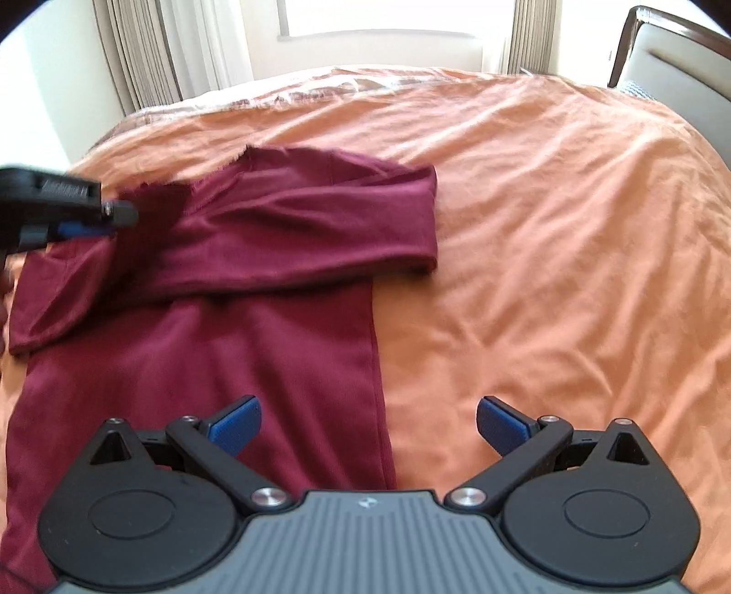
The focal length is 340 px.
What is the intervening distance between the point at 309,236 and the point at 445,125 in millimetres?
303

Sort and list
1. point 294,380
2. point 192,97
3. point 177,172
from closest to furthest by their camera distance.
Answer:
point 294,380
point 177,172
point 192,97

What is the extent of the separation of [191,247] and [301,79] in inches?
43.38

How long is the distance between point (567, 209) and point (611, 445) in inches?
12.35

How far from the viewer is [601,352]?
0.214m

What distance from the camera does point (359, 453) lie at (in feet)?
0.611

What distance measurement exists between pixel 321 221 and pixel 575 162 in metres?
0.328

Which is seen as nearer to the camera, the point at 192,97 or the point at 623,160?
the point at 623,160

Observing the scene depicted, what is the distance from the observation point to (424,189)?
0.303m

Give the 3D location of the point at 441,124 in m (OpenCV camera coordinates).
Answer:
(0.106, -0.283, 0.430)

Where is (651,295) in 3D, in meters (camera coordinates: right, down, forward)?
(0.257, -0.021, 0.228)

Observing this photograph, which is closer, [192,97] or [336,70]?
[336,70]

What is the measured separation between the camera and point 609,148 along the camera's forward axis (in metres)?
0.331

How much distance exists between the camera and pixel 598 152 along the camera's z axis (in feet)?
1.093

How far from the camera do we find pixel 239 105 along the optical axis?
54.2 centimetres

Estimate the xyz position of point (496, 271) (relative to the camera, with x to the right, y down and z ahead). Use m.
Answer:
(0.107, -0.040, 0.270)

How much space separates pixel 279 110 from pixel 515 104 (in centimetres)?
38.6

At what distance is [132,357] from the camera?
0.217 metres

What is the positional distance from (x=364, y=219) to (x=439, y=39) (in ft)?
8.248

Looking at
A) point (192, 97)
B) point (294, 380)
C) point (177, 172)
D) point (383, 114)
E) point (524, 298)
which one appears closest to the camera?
point (294, 380)

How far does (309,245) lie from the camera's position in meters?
0.278

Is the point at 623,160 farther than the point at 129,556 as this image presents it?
Yes

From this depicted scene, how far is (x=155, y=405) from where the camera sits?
0.194 meters
